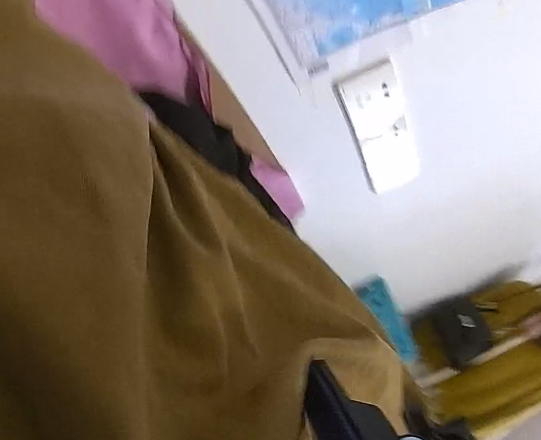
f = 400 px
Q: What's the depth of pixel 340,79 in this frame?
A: Approximately 0.489 m.
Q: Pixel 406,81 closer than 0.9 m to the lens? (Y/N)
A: Y
